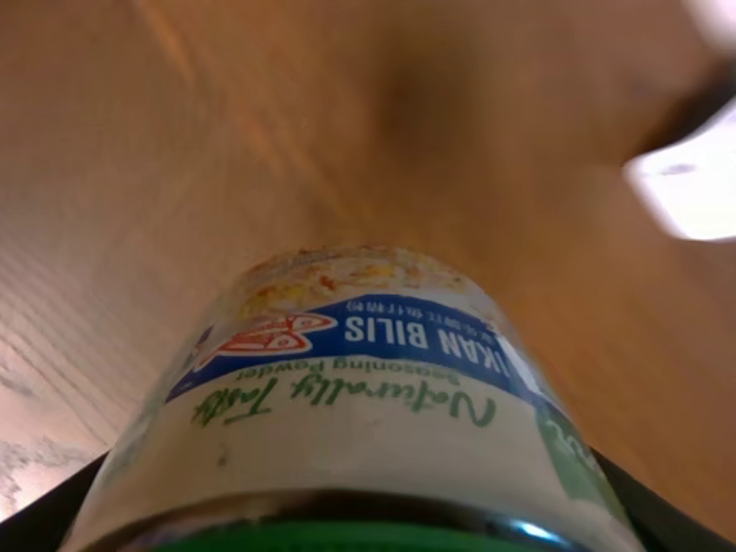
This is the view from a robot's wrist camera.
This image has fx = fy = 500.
In this image, the depth of the spot at [581, 147] is roughly 367 mm.
Of the spot at [51, 512] and the spot at [115, 319], the more distant from the viewpoint is the spot at [115, 319].
The spot at [557, 322] sits 366 mm from the camera.
Seen from the camera, the spot at [65, 151] lies at a depth of 252 mm.
Of the spot at [457, 233] and the spot at [43, 233], the one nearer the lens is the spot at [43, 233].
The real-world distance between the spot at [457, 233] and the spot at [581, 147] is approximately 119 mm.
Measured in 3D, the distance from the spot at [65, 151] to the spot at [51, 512] is 243 mm.
The 3D distance between the spot at [43, 233] and the spot at [115, 319] comes to 58 mm.
